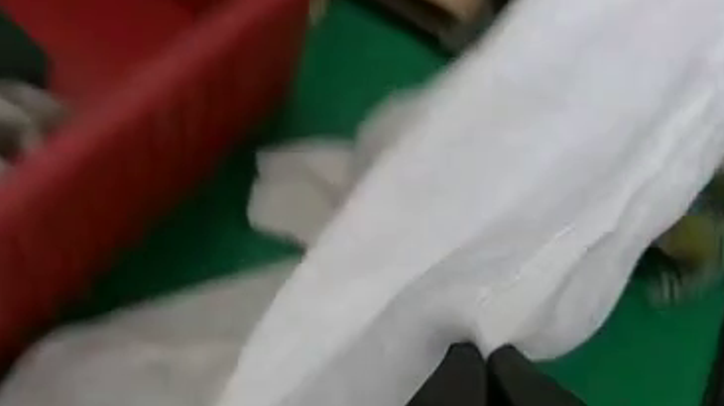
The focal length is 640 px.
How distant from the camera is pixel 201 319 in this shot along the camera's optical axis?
507 mm

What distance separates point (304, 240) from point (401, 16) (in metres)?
0.38

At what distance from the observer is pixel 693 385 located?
1.965ft

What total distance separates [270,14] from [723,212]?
1.651 ft

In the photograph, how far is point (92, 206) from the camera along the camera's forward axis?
0.44 meters

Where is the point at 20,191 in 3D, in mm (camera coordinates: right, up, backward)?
(-179, 5, -350)

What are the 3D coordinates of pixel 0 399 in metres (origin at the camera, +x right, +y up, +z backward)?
(-0.251, -0.137, -0.450)

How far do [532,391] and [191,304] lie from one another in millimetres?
466

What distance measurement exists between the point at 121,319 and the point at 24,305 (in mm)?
74

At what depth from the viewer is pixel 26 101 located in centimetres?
44.1

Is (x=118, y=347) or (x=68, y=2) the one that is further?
(x=68, y=2)

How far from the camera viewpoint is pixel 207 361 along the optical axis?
483 mm

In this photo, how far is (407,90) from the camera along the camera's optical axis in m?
0.76

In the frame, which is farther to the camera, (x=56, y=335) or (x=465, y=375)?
(x=56, y=335)

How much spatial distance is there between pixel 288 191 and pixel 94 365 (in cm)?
22.9

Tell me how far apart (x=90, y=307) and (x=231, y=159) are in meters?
0.20

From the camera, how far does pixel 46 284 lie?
0.46 metres

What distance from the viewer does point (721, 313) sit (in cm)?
66.1

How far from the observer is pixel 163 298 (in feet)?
1.76

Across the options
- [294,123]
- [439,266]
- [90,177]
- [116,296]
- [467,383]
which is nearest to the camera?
[467,383]

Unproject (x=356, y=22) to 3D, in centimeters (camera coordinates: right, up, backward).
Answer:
(-0.6, 22.0, -81.6)

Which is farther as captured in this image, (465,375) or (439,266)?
(439,266)

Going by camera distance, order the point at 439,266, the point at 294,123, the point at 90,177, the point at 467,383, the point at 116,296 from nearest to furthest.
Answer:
the point at 467,383, the point at 439,266, the point at 90,177, the point at 116,296, the point at 294,123
